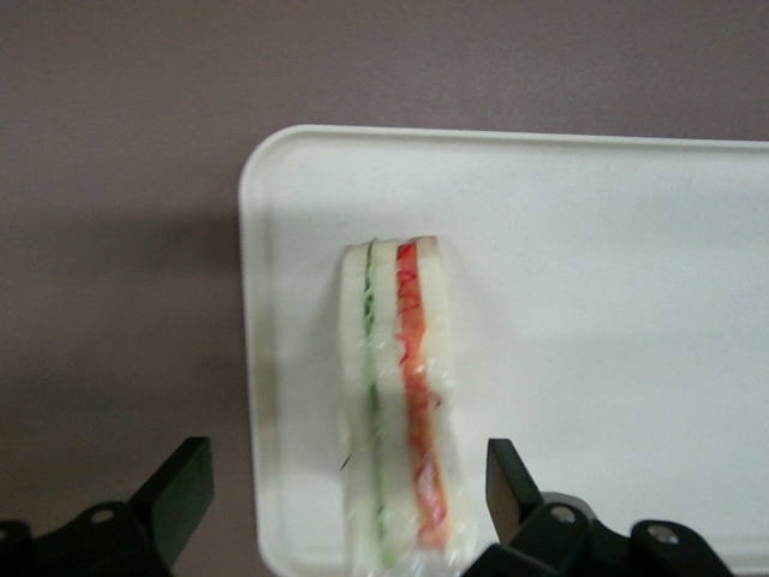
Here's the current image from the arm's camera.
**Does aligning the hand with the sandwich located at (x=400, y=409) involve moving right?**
Yes.

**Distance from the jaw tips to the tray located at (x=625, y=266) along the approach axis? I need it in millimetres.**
100 mm.

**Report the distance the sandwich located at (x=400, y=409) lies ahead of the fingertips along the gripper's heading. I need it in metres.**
0.031 m.

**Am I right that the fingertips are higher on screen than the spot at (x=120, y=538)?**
Yes.

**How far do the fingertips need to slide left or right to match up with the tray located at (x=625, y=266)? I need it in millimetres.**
143 mm to the right.

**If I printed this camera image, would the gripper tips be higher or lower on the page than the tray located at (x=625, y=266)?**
Lower.

